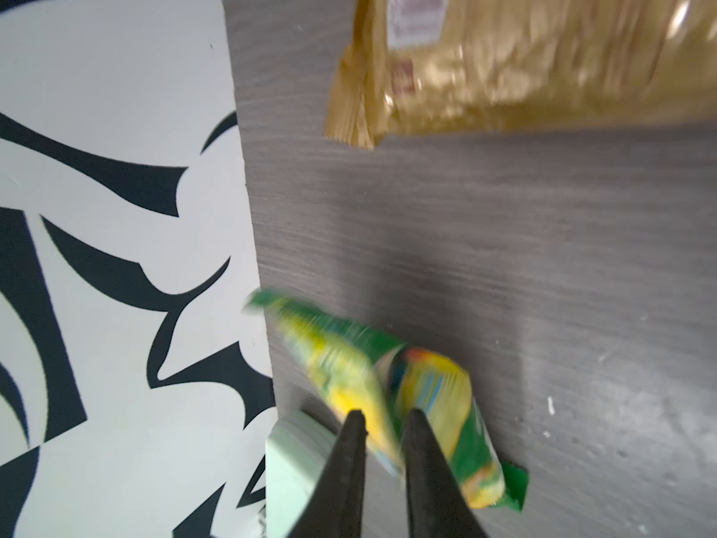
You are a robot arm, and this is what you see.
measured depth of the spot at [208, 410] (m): 0.372
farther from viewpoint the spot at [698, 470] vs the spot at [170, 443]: spot at [170, 443]
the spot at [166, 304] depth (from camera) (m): 0.311
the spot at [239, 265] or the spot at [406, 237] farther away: spot at [239, 265]
